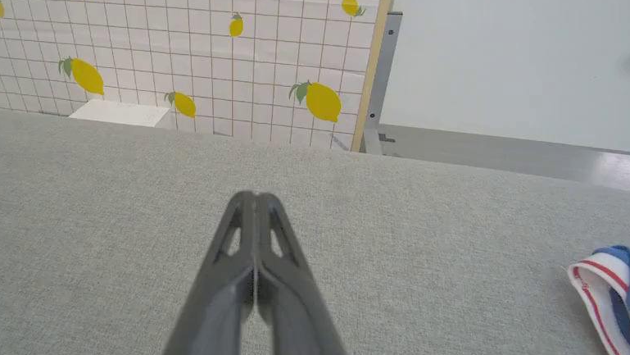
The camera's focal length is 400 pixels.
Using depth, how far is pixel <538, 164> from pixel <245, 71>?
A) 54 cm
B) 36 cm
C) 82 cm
C) 82 cm

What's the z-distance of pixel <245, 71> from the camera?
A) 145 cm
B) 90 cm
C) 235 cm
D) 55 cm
B) 90 cm

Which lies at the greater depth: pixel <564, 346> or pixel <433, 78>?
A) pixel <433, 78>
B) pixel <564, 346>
A) pixel <433, 78>

